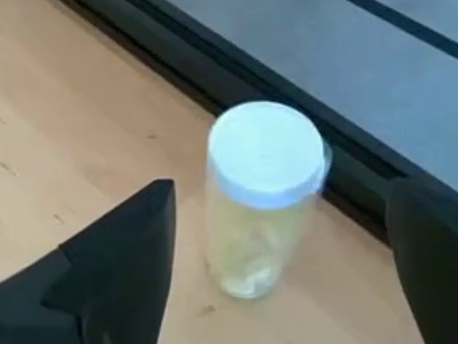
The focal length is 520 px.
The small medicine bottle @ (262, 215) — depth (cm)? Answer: The small medicine bottle @ (262, 215) sits about 12.0 cm away.
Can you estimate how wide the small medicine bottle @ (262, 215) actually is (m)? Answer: Approximately 0.026 m.
